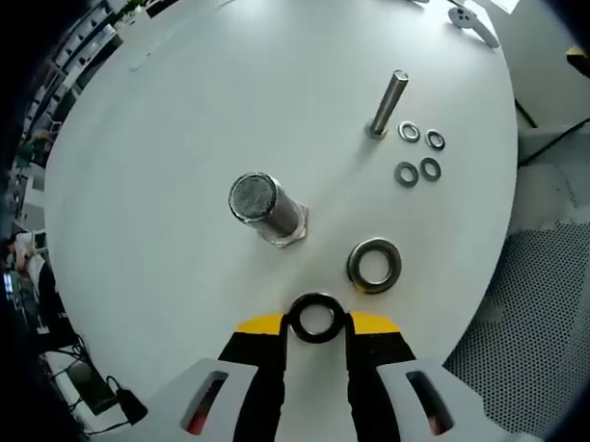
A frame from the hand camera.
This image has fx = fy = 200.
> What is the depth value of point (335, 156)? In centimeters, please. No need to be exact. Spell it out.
fourteen centimetres
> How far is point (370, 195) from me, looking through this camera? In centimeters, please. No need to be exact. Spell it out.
thirteen centimetres
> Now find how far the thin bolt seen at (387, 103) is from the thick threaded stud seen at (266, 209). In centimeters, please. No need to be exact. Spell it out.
ten centimetres
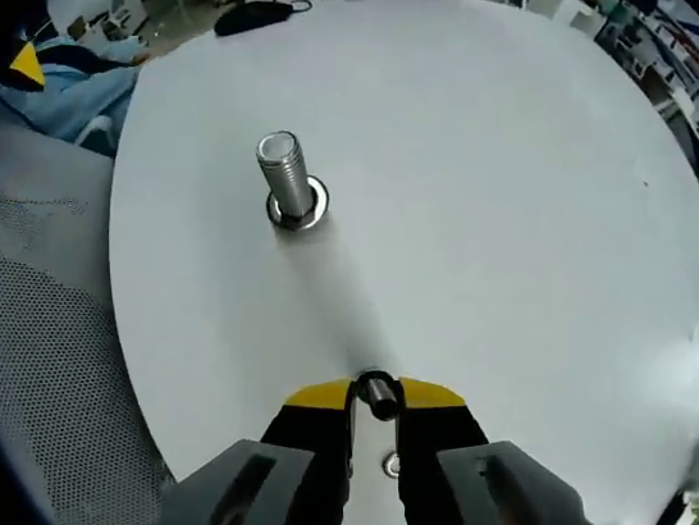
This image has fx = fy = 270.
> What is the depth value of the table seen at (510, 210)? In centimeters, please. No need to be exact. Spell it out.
seventeen centimetres
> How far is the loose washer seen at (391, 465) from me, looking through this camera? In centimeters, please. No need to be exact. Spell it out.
thirteen centimetres
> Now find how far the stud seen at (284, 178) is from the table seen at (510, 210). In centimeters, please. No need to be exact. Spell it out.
sixteen centimetres
